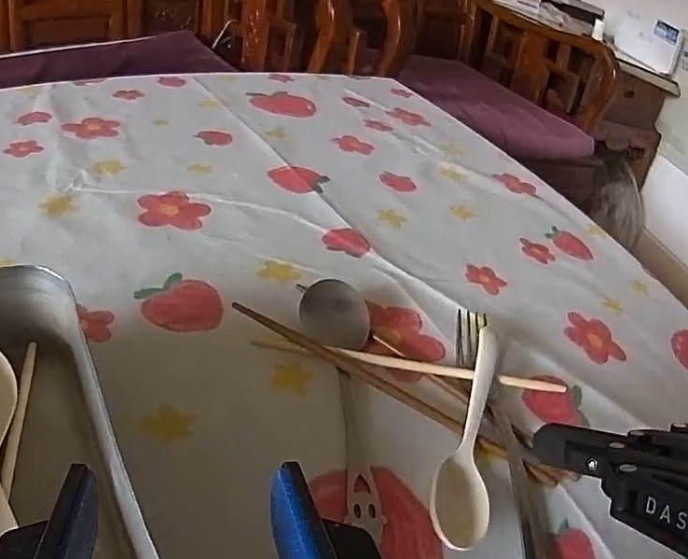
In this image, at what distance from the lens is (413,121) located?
69.9 cm

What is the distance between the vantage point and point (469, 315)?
38.9 cm

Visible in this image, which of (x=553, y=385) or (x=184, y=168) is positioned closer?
(x=553, y=385)

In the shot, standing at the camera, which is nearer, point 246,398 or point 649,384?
point 246,398

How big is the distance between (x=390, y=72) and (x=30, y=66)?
670mm

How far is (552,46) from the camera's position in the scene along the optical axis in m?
1.387

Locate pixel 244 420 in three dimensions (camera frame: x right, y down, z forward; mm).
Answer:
(-47, 69, 271)

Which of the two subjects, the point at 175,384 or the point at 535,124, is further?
the point at 535,124

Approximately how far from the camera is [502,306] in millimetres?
412

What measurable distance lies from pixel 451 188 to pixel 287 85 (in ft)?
0.910

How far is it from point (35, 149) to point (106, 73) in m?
0.577

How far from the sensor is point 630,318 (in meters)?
0.457

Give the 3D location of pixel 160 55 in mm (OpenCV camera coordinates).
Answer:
(-344, -460, 1056)

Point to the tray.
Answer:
(132, 524)

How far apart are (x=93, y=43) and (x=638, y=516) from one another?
1299 mm

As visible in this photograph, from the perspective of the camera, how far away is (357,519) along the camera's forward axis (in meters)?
0.241

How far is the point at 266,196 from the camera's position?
453 millimetres

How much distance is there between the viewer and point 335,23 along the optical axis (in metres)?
0.822
